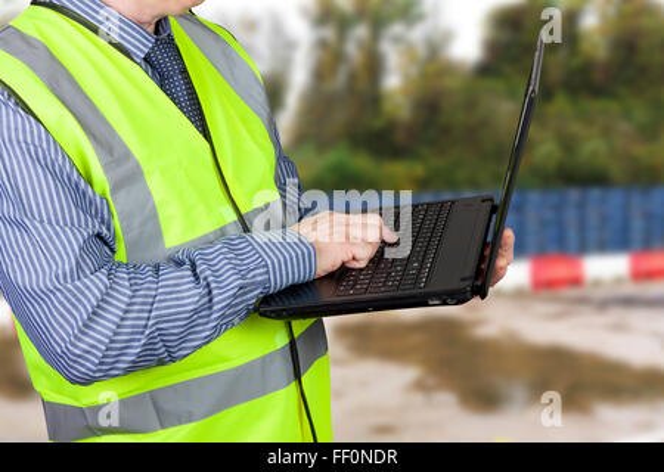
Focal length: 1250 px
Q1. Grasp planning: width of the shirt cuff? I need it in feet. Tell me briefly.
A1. Looks like 0.2 ft.

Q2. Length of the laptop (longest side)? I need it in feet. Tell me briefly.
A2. Looks like 1.1 ft.

